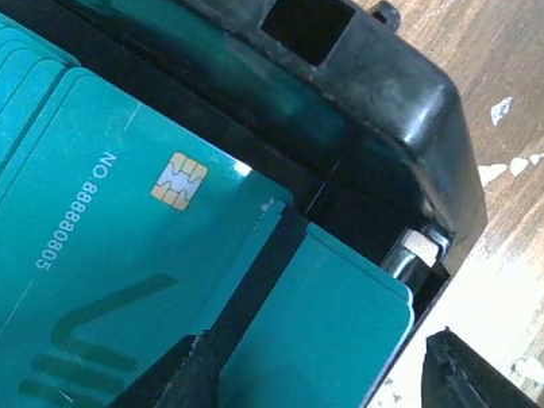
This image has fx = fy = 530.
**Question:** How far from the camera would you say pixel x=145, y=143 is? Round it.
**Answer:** 11 centimeters

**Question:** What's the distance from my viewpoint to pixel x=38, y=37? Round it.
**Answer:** 10 centimeters

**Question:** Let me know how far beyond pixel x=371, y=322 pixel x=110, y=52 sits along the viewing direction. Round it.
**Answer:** 3 centimeters

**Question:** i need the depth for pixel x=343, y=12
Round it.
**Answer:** 5 centimeters

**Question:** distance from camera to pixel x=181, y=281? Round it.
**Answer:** 11 centimeters

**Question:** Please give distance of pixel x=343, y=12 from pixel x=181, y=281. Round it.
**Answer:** 8 centimeters

